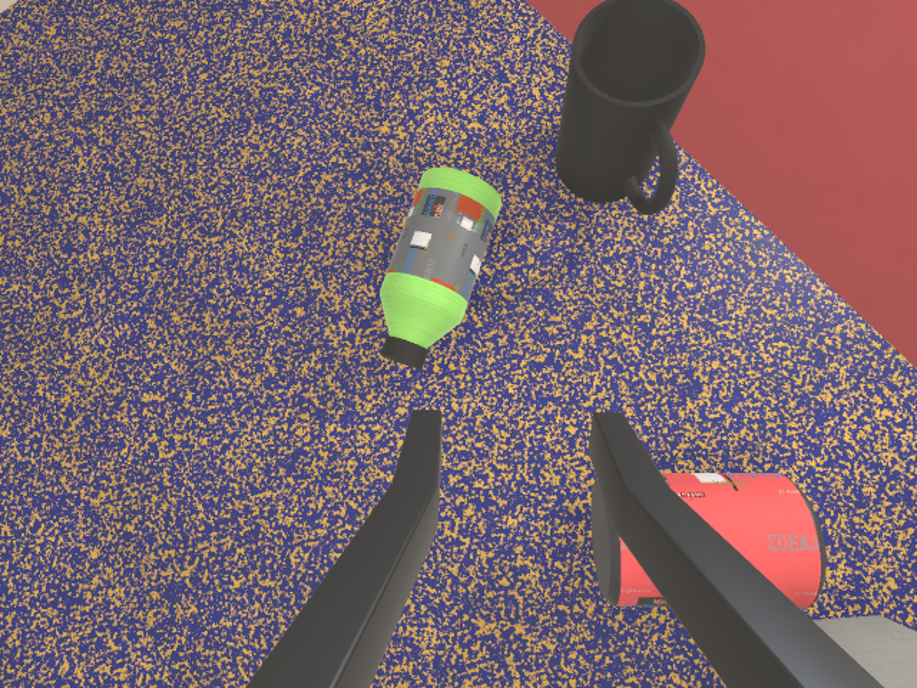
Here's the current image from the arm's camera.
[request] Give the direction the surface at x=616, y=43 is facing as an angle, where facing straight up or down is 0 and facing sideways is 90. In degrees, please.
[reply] About 90°.
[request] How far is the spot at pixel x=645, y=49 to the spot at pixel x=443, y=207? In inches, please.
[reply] About 6.2 inches.
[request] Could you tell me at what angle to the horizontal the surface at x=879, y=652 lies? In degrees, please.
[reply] About 90°.
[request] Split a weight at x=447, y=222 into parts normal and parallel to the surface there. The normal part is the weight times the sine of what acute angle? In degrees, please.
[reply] About 80°.
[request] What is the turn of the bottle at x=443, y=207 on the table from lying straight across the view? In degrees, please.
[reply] About 71°.
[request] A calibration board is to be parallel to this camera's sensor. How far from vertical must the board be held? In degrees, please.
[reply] About 78°.
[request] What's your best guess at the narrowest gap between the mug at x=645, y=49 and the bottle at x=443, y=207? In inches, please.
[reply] About 2.1 inches.
